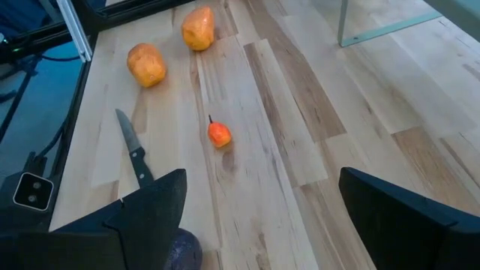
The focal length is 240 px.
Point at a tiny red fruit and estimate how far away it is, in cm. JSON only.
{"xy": [218, 134], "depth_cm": 31.1}
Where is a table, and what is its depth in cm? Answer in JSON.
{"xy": [360, 112], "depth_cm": 31.3}
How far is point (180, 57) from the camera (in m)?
0.46
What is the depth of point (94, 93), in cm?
45.2
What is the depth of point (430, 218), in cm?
6.2
